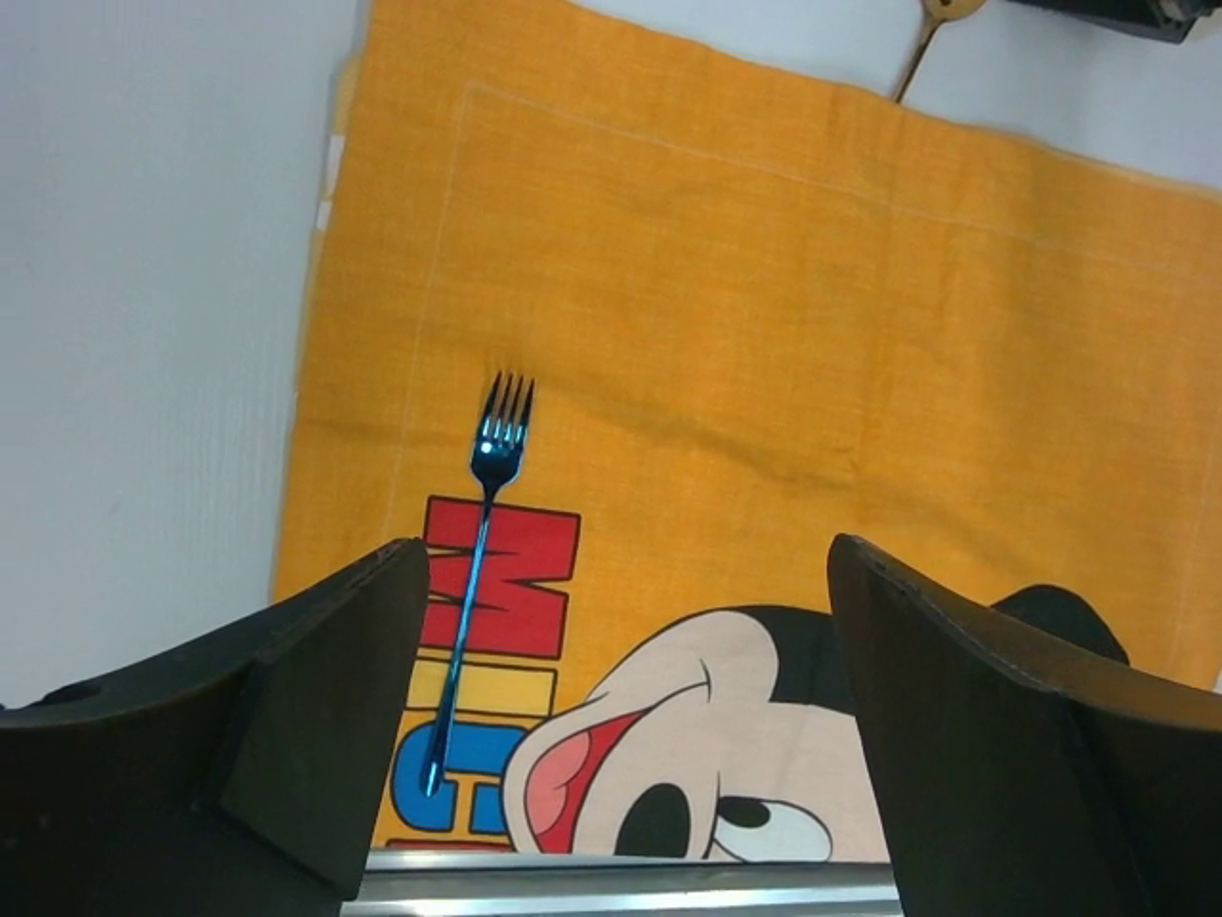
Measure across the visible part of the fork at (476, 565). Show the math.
Real span: about 21.3 cm
Opposite edges: (433, 796), (512, 375)
Span in the image = sqrt((512 - 433)^2 + (796 - 375)^2) = 428 px
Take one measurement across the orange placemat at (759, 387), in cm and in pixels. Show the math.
Real span: about 41.7 cm
Opposite edges: (739, 859), (773, 71)
Span in the image = sqrt((773 - 739)^2 + (859 - 71)^2) = 789 px
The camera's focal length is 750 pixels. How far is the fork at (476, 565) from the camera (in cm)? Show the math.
Distance from the camera = focal length * real span / span in the image = 750 * 21.3 / 428 = 37.3 cm
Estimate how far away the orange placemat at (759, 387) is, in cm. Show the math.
Distance from the camera = focal length * real span / span in the image = 750 * 41.7 / 789 = 39.6 cm
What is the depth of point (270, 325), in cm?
33.3
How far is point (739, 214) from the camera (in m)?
0.371
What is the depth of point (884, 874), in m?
0.437
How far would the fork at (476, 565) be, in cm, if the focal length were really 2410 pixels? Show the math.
Distance from the camera = focal length * real span / span in the image = 2410 * 21.3 / 428 = 119.9 cm
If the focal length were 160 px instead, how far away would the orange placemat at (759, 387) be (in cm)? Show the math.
Distance from the camera = focal length * real span / span in the image = 160 * 41.7 / 789 = 8.5 cm
